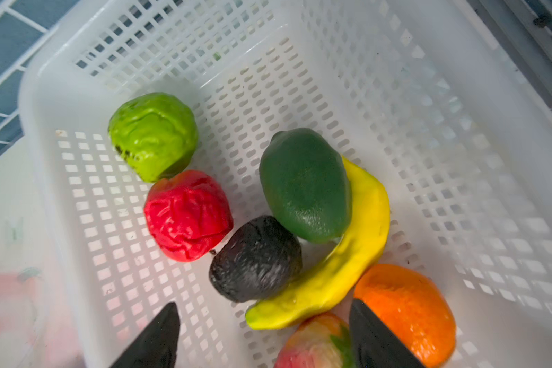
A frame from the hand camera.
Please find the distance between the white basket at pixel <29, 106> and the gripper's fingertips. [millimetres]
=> My estimate: 225 mm.
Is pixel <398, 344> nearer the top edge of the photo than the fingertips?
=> No.
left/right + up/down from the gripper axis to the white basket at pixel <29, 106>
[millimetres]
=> Shift 181 mm to the left and 52 mm up.
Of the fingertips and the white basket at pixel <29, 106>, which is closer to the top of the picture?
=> The white basket at pixel <29, 106> is closer to the top edge than the fingertips.
